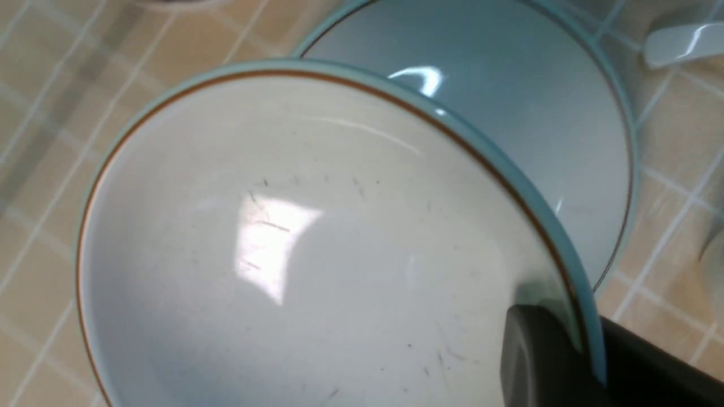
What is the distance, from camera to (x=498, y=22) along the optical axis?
23.7cm

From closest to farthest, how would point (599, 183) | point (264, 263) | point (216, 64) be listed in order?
point (264, 263), point (599, 183), point (216, 64)

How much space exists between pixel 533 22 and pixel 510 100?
0.117ft

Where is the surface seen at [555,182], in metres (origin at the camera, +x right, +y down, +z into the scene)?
(0.088, -0.012, 0.235)

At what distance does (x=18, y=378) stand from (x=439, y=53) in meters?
0.270

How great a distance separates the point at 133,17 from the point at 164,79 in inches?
1.53

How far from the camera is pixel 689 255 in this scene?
0.234m

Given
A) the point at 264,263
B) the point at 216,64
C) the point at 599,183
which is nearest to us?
the point at 264,263

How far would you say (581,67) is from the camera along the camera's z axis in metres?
0.230

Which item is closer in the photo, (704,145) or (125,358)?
(125,358)

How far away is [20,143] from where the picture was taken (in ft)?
0.897

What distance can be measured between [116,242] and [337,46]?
5.68 inches

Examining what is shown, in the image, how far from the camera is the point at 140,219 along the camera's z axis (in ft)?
0.464

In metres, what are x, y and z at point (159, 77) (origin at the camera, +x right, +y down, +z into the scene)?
(-0.106, -0.069, 0.267)

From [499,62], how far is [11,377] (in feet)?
0.964

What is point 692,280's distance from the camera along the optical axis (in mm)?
233

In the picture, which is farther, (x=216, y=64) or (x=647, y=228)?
(x=216, y=64)

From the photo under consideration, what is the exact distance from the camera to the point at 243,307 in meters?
0.143

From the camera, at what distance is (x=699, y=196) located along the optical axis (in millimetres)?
235

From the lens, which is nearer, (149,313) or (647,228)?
(149,313)

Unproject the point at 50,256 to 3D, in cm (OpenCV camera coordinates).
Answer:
(-16.3, 2.4, 26.8)

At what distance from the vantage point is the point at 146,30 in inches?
10.63

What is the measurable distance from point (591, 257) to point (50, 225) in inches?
10.57
